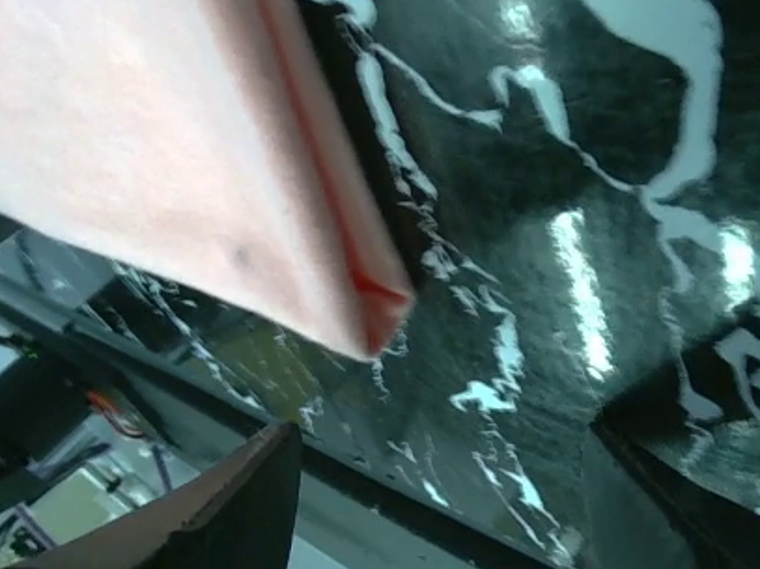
How far must the arm move sideways so the gripper is aligned with the pink cloth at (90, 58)? Answer in a sentence.
Seen from the wrist camera, the pink cloth is offset from the fingertips by 67 mm to the left.
How far should I advance the hand so its fingertips are level with the pink cloth? Answer in a sentence.
The fingertips would come level with the pink cloth after a forward move of 51 mm.
